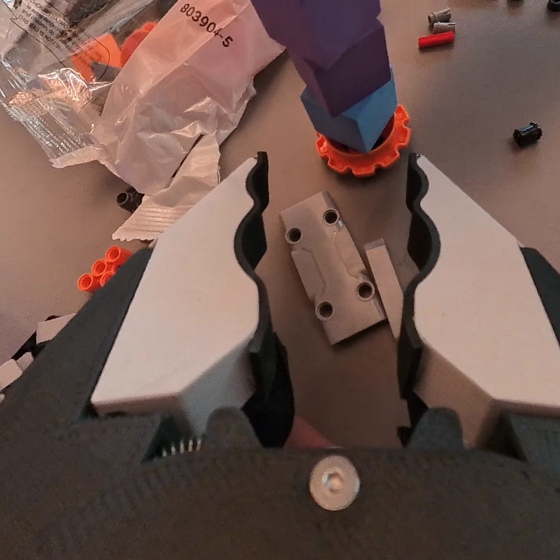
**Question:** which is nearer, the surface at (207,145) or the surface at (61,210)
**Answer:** the surface at (207,145)

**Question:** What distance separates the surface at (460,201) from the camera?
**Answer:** about 9.8 centimetres

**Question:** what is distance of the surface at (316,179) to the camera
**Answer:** about 17.0 centimetres

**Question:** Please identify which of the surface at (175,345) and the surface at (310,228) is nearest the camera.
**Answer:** the surface at (175,345)

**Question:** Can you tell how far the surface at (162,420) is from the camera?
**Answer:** about 6.8 centimetres

